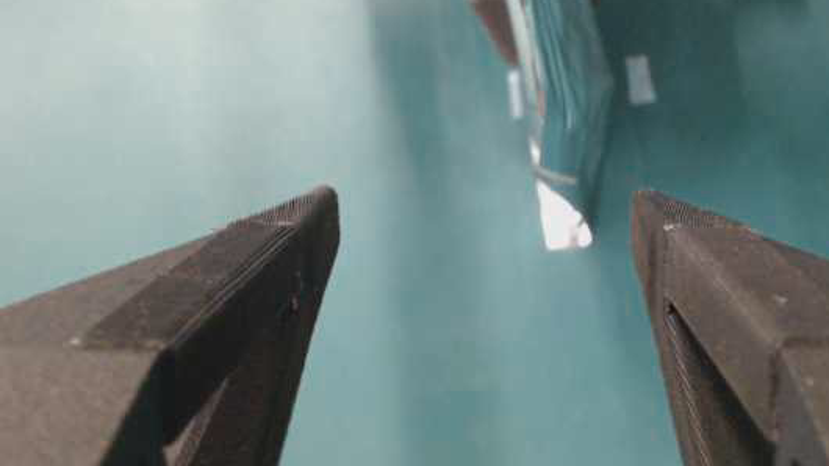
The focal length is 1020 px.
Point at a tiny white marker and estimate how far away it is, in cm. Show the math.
Position in the image: (640, 78)
Edges: (635, 55), (643, 105)
Size in pixels = sqrt((643 - 635)**2 + (105 - 55)**2) = 51 px
Real size ~ 2.0 cm
Distance from the camera = focal length * real size / size in pixels = 1020 * 2.0 / 51 = 40.0 cm
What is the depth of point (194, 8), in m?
0.41
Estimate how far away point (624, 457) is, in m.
0.35
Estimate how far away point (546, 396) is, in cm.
36.0
